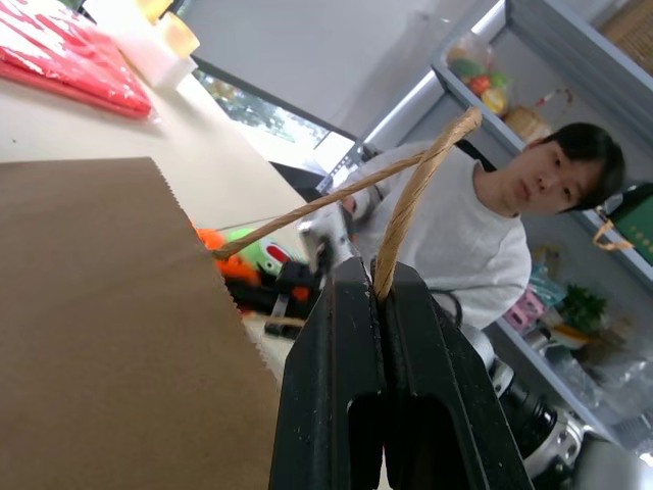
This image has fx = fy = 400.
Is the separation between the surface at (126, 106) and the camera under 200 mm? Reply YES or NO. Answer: NO
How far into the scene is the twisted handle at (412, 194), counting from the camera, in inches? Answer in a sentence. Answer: The camera is separated from the twisted handle at (412, 194) by 3.1 in.
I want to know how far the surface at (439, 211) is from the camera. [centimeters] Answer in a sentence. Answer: The camera sees the surface at (439, 211) at a depth of 91.3 cm.
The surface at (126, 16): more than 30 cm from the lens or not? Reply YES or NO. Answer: YES
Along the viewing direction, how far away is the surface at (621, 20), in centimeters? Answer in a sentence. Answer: The surface at (621, 20) lies at roughly 119.2 cm from the camera.
